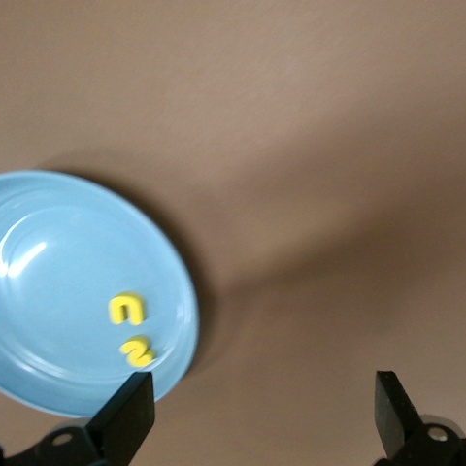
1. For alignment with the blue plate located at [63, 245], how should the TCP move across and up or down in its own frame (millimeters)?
156 millimeters to the left, then 47 millimeters up
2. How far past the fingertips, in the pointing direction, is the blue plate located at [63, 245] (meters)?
0.114 meters
